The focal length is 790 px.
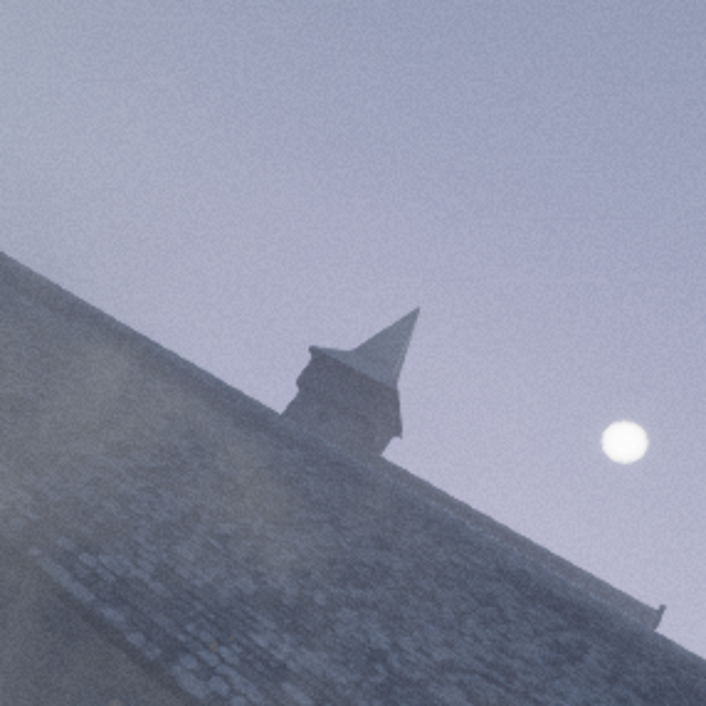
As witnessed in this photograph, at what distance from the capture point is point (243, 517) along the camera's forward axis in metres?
15.7

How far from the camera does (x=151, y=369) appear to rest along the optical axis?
21187 mm

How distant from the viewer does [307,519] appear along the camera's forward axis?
16.5 meters

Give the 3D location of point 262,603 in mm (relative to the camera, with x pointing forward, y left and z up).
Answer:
(13466, 1622, -4424)

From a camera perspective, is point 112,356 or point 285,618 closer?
point 285,618

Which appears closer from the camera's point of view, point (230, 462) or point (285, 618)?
point (285, 618)

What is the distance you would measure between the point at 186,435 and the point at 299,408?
15.0 meters

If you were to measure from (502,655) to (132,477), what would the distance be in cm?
785

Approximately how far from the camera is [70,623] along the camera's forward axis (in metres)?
11.9

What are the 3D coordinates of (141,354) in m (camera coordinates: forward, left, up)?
(21.74, 6.04, -0.10)

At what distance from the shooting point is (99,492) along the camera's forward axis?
580 inches

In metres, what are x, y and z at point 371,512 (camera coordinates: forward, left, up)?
(17.87, -0.33, -3.67)

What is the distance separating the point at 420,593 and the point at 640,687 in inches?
168

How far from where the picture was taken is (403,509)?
18.5 m

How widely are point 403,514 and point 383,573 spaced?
280 centimetres

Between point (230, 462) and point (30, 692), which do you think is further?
point (230, 462)

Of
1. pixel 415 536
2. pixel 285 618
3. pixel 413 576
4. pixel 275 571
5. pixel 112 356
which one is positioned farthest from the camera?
pixel 112 356

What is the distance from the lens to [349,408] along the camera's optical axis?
32683 mm

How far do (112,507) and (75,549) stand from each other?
4.99ft

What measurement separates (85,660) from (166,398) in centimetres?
891

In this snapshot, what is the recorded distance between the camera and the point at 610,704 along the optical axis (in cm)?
1433

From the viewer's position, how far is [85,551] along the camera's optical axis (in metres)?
13.0

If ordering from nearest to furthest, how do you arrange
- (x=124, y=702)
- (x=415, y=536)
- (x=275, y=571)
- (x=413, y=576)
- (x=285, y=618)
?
(x=124, y=702) → (x=285, y=618) → (x=275, y=571) → (x=413, y=576) → (x=415, y=536)
